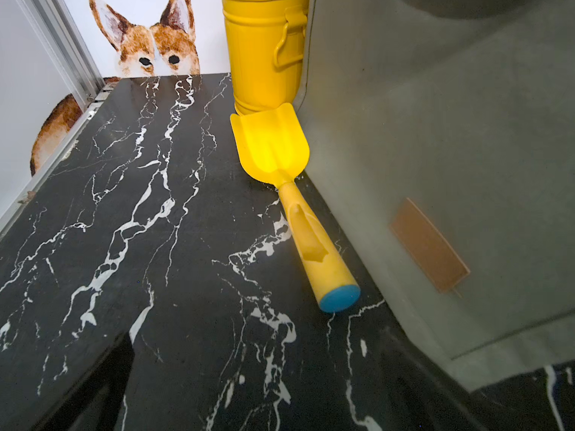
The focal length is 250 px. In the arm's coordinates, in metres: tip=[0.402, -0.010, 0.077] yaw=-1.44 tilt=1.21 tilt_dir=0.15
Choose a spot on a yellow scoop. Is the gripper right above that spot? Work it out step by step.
Yellow scoop: pixel (273, 148)
Going straight down, the gripper lands at: (263, 378)
Gap right in the picture ≈ 0.014 m
Gap up in the picture ≈ 0.172 m
Picture right, in the arm's axes = (cos(yaw), sin(yaw)) = (cos(-1.44), sin(-1.44)) = (0.130, -0.991)
Picture up, in the arm's axes = (-sin(yaw), cos(yaw)) = (0.991, 0.130)
Move = gap right × picture right + gap up × picture up = 0.014 × (0.130, -0.991) + 0.172 × (0.991, 0.130) = (0.172, 0.008) m
Goal = tip + move = (0.402, -0.010) + (0.172, 0.008) = (0.574, -0.002) m
Distance to move = √(0.172² + 0.008²) = 0.172 m
Lined up (within 0.02 m)? 0.172 ≥ 0.02, so no
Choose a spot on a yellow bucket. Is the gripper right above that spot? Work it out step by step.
Yellow bucket: pixel (263, 24)
Going straight down, the gripper lands at: (263, 378)
Gap right in the picture ≈ 0.008 m
Gap up in the picture ≈ 0.226 m
Picture right, in the arm's axes = (cos(yaw), sin(yaw)) = (cos(-1.44), sin(-1.44)) = (0.130, -0.991)
Picture up, in the arm's axes = (-sin(yaw), cos(yaw)) = (0.991, 0.130)
Move = gap right × picture right + gap up × picture up = 0.008 × (0.130, -0.991) + 0.226 × (0.991, 0.130) = (0.225, 0.021) m
Goal = tip + move = (0.402, -0.010) + (0.225, 0.021) = (0.627, 0.011) m
Distance to move = √(0.225² + 0.021²) = 0.226 m
Lined up (within 0.02 m)? 0.226 ≥ 0.02, so no
